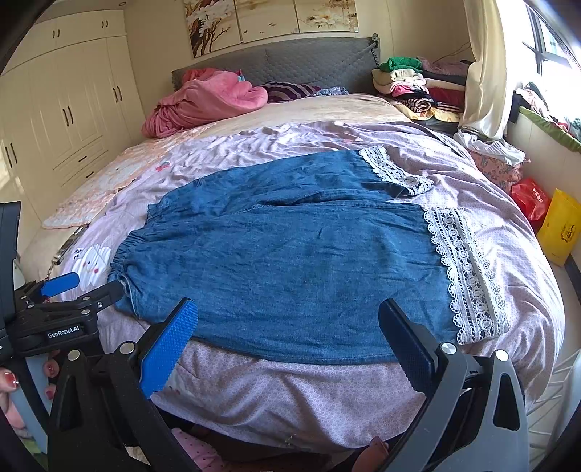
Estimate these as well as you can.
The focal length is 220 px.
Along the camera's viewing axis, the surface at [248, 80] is 176.1 cm out.
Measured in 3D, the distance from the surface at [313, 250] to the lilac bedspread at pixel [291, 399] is 16.3 cm.
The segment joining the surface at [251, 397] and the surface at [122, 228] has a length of 42.0 cm.
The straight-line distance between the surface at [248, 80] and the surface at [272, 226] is 216.8 cm.
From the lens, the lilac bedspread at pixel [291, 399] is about 16.9 cm away.
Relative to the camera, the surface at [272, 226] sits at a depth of 28.5 cm.
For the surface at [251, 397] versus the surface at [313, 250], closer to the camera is the surface at [251, 397].
